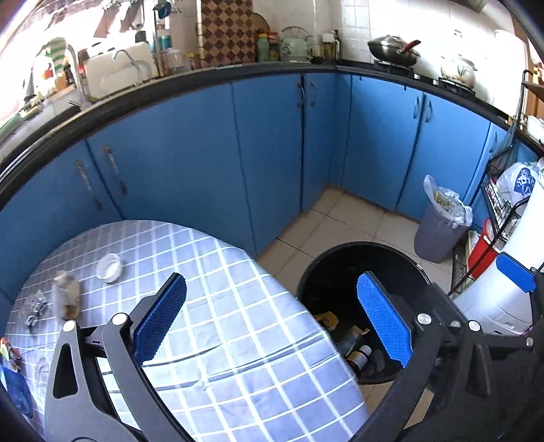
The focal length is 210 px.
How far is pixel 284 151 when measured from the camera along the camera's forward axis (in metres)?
0.773

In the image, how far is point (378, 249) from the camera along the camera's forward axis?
309 mm

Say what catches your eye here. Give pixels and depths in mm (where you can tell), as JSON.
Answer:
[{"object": "white appliance", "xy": [502, 298]}, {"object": "grey lined bin", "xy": [438, 224], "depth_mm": 731}, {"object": "foil scrap", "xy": [33, 306]}, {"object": "checked table", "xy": [211, 272], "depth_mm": 208}, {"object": "wire rack", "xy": [502, 210]}, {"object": "white lid", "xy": [109, 266], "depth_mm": 208}]

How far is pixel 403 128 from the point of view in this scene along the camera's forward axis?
2.633ft

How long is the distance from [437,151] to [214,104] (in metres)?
0.996

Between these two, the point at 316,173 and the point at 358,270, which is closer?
the point at 358,270

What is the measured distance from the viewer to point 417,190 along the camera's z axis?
3.079 ft

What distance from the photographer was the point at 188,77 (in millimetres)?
363

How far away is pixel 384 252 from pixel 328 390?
0.816 feet

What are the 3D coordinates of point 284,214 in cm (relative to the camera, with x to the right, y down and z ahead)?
(6.2, -2.4, 97.6)

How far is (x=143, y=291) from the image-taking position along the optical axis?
0.619ft

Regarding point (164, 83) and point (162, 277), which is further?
point (164, 83)

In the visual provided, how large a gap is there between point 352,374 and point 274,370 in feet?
0.210

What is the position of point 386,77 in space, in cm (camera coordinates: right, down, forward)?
(54.1, -66.5, 70.8)

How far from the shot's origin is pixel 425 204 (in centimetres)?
94.2

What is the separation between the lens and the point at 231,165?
23.02 inches

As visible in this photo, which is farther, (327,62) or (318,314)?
(327,62)

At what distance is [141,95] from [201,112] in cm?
15.5
